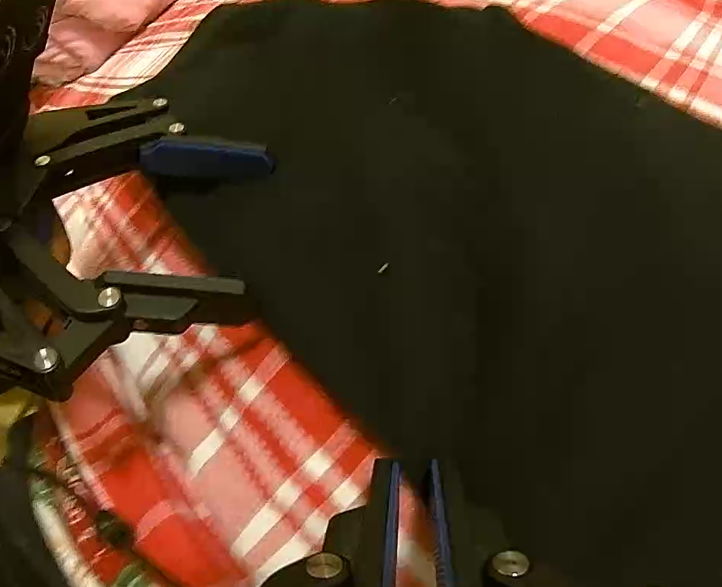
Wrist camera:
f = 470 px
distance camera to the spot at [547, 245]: 13 cm
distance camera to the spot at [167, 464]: 16 cm
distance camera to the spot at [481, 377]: 12 cm
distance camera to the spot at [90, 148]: 17 cm
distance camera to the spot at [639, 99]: 14 cm
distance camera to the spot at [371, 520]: 9 cm
